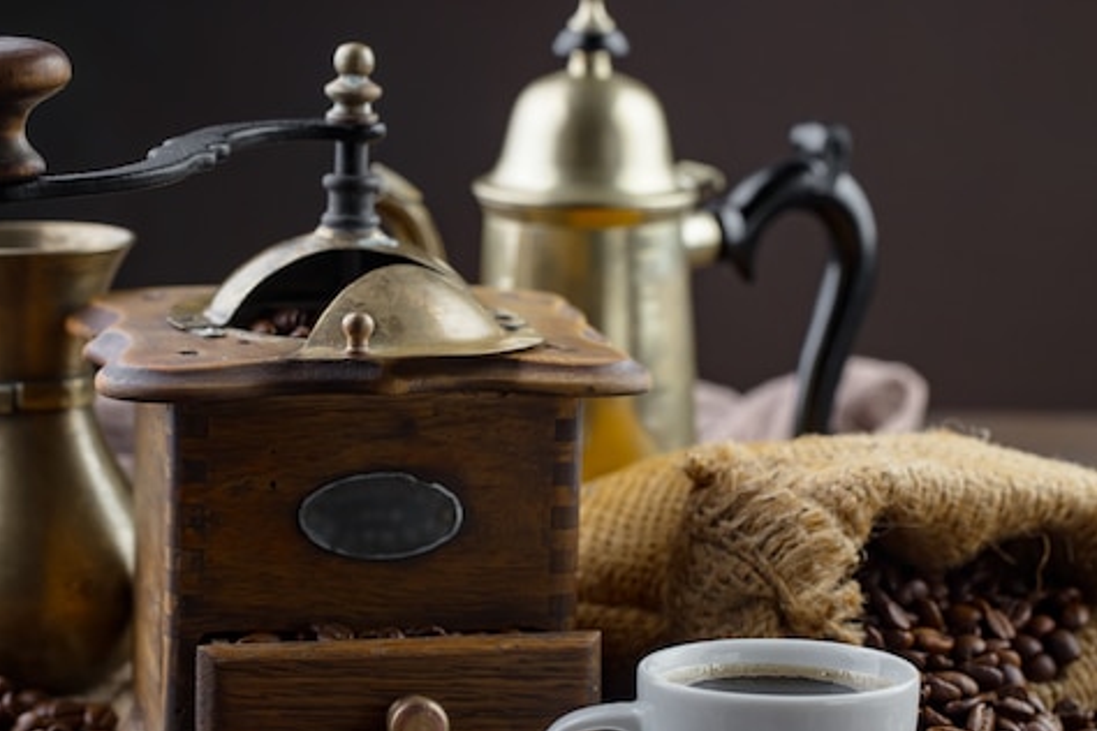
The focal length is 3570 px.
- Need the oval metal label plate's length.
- 4.7cm
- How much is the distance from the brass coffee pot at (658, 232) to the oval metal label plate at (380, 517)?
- 26.3cm
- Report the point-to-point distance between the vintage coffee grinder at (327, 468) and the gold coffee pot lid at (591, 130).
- 26.2cm
